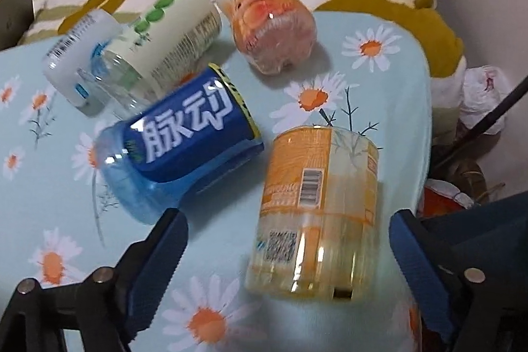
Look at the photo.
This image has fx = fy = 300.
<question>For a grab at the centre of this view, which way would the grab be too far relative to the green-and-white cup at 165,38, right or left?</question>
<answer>right</answer>
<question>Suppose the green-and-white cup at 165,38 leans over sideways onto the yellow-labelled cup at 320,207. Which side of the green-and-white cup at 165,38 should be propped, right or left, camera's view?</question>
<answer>right</answer>
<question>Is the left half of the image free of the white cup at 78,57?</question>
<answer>no</answer>
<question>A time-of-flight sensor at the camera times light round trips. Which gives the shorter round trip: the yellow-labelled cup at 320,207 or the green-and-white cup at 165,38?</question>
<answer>the yellow-labelled cup</answer>
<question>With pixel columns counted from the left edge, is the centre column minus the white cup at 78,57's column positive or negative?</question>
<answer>positive</answer>
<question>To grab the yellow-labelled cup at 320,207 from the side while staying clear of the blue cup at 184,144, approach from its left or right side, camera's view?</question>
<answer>right</answer>
